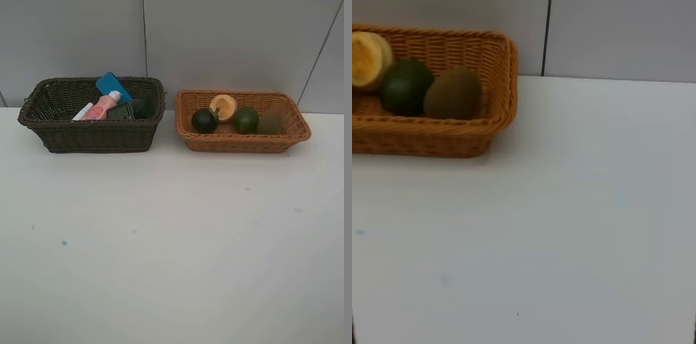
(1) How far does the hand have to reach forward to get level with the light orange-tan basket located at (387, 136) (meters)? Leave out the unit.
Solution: 0.397
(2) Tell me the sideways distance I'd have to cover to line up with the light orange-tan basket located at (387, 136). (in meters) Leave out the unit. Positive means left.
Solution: 0.129
